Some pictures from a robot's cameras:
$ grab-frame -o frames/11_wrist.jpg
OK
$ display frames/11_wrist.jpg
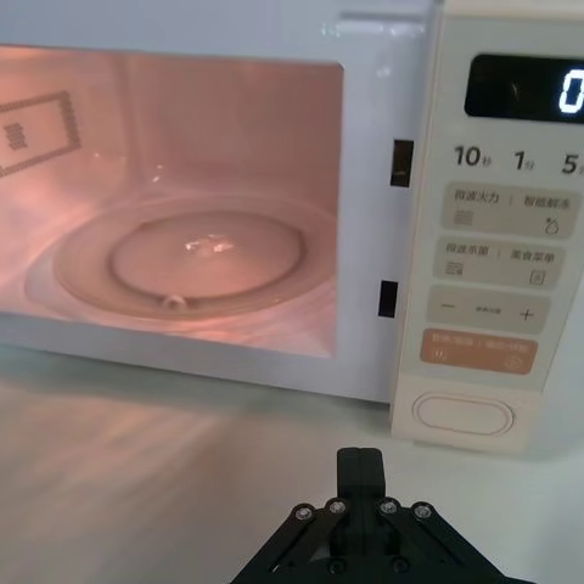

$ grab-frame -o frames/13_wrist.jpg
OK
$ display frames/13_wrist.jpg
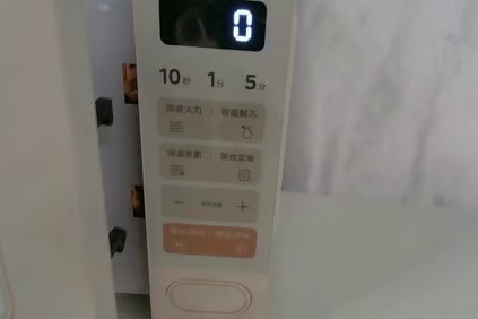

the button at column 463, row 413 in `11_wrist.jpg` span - 6.5 centimetres
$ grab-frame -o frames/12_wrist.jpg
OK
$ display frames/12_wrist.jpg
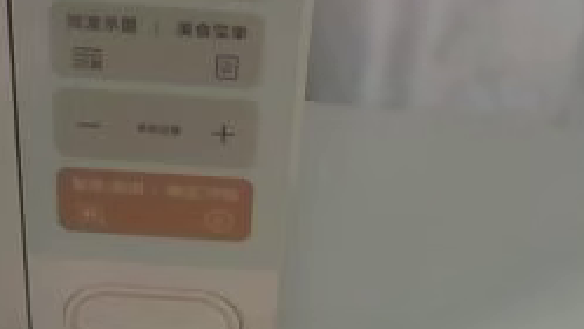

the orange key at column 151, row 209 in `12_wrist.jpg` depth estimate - 31.5 centimetres
